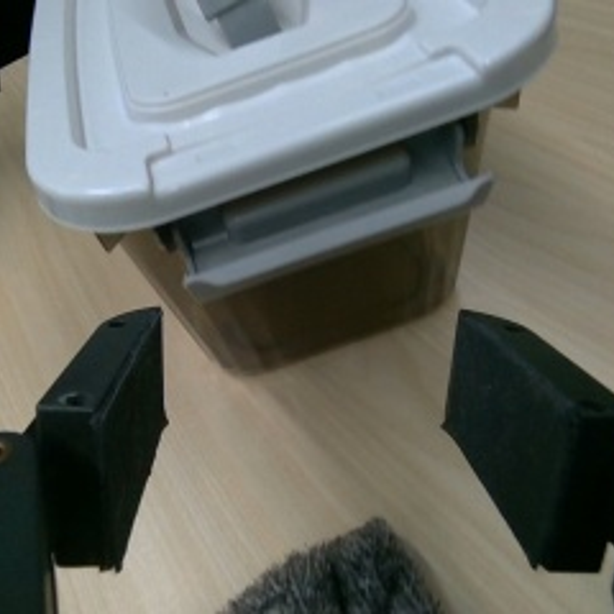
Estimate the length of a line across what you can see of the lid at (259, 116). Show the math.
Actual span ≈ 13.8 cm
Edge pixels: (29, 116), (461, 116)
Apparent span = 461 - 29 = 432 px
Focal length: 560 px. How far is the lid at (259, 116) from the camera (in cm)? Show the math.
Distance = focal length * actual span / apparent span = 560 * 13.8 / 432 = 17.9 cm
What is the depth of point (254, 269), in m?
0.153
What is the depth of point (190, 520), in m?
0.227
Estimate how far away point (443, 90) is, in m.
0.151
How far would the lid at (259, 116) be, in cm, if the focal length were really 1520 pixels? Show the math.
Distance = focal length * actual span / apparent span = 1520 * 13.8 / 432 = 48.6 cm
